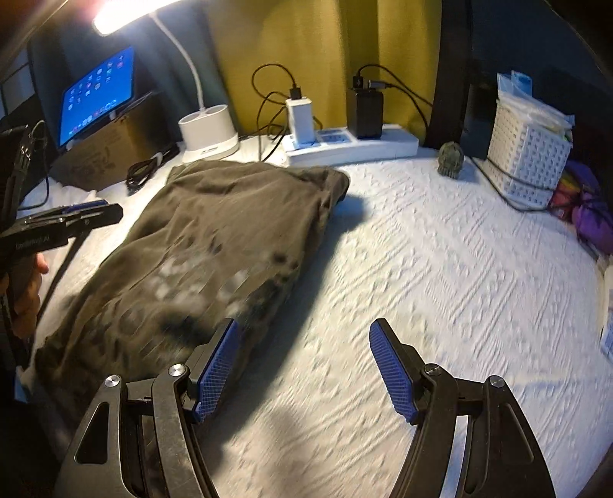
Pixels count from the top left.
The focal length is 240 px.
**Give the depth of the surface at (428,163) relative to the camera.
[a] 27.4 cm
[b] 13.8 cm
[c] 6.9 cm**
[a] 27.4 cm

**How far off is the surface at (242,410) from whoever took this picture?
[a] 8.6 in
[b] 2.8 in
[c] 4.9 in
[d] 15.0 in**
[c] 4.9 in

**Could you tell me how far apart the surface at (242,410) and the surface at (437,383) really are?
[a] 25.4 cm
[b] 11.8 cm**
[b] 11.8 cm

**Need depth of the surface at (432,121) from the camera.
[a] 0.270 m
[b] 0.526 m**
[a] 0.270 m

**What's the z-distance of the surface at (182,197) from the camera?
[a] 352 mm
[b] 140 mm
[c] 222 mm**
[c] 222 mm

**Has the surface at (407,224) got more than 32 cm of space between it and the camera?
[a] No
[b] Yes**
[a] No

